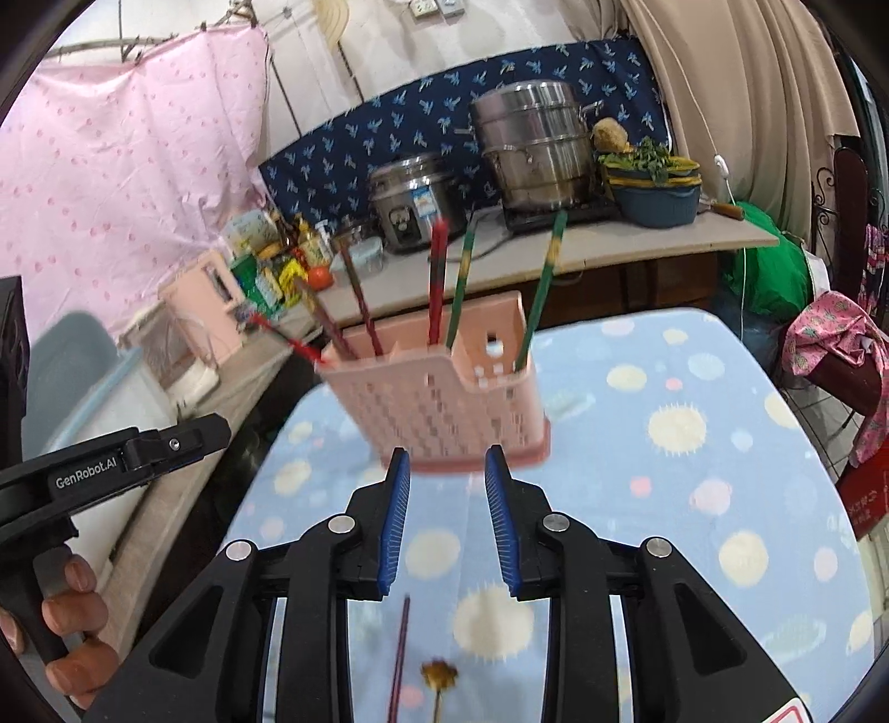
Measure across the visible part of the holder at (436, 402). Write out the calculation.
Actual size ≈ 15.8 cm
Opposite edges: (415, 313), (449, 471)
Size in the image = √((449 - 415)² + (471 - 313)²) = 162 px
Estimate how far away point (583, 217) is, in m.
0.706
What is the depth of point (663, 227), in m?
0.595
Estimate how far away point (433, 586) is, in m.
0.246
